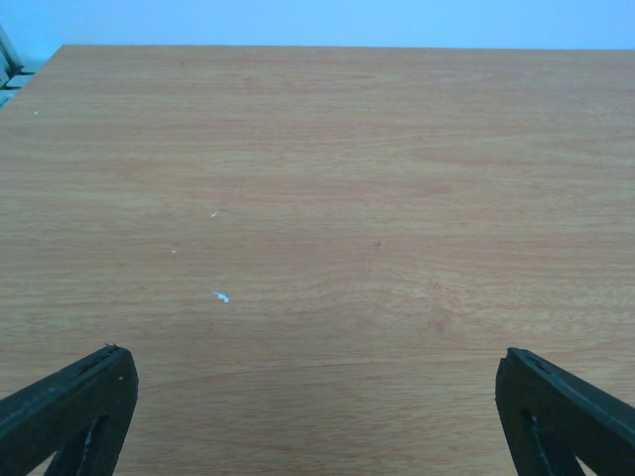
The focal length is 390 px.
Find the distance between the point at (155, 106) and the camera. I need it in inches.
12.6 in.

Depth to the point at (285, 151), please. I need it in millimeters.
283 mm.

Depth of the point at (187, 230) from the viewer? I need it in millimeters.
229 mm.

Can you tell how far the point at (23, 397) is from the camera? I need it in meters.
0.068 m.

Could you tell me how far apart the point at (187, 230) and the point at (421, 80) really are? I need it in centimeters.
26.0 cm.

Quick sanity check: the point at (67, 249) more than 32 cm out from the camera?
No.

